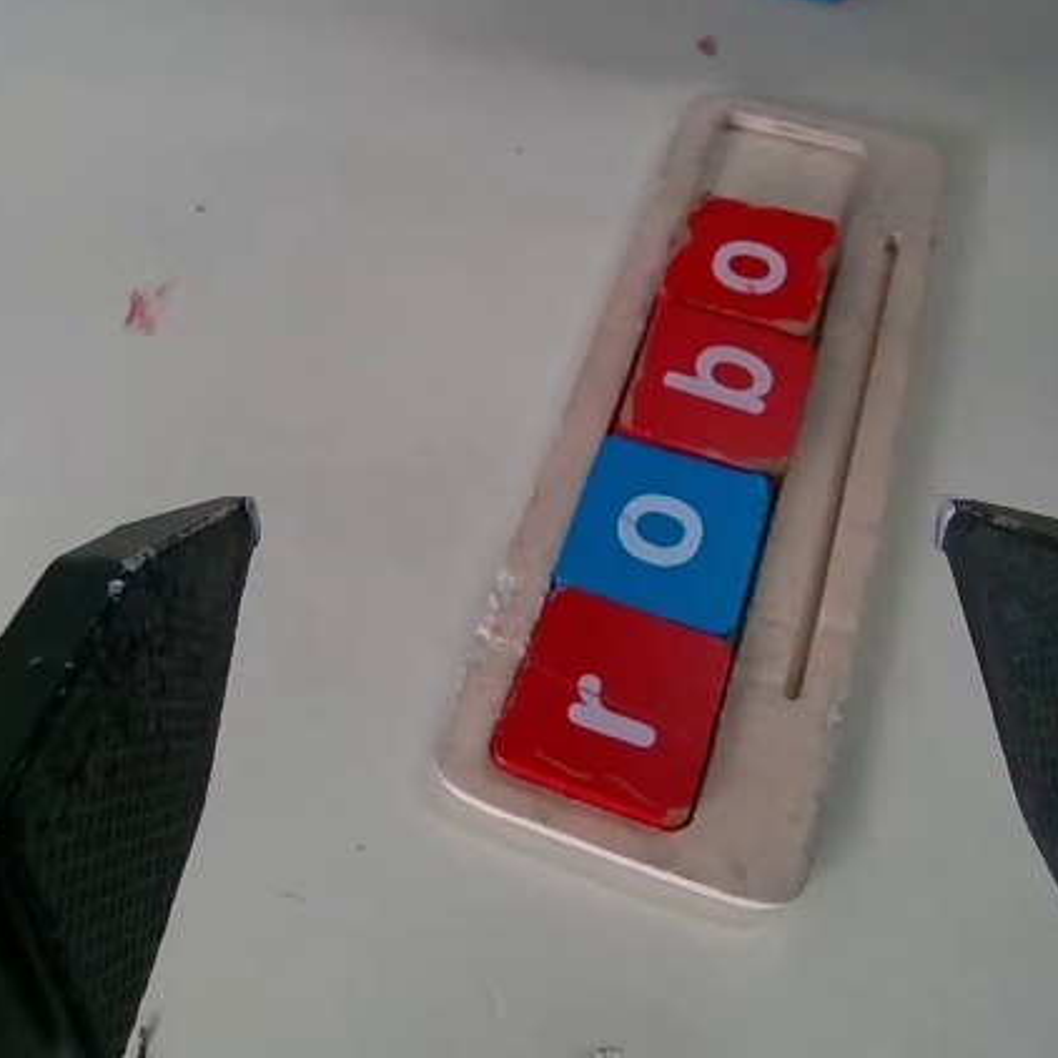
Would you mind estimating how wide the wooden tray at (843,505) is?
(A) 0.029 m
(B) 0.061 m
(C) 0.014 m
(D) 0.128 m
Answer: (B)
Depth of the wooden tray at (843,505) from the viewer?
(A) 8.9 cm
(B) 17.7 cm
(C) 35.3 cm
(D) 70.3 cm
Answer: (B)
